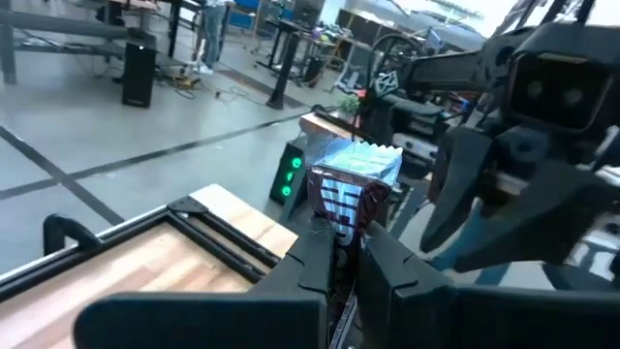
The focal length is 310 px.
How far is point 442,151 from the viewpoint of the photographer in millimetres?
203

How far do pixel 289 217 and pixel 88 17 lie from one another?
326.8cm

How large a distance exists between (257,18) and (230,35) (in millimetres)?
714

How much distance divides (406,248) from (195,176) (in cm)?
251.9

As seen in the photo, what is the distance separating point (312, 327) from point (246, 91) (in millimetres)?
5056

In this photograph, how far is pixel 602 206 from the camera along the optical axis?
0.15 meters

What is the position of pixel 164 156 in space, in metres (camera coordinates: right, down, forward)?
(-1.191, -0.166, 2.517)

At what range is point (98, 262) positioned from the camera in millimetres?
496

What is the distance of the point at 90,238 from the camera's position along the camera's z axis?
0.49m

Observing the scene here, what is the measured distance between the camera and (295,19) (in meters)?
5.14

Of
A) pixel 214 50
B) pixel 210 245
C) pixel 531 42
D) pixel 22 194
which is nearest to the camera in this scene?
pixel 531 42

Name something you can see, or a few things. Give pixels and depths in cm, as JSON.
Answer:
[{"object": "blue-silver candy", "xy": [354, 174], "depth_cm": 9.5}]

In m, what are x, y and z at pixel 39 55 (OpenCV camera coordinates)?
(-2.869, -1.276, 3.264)

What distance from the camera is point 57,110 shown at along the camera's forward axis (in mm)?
2564

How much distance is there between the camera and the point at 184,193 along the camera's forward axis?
219.0 cm

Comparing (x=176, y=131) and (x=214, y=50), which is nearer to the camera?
(x=176, y=131)

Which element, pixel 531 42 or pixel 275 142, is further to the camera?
pixel 275 142

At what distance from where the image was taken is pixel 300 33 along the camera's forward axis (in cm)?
453.7
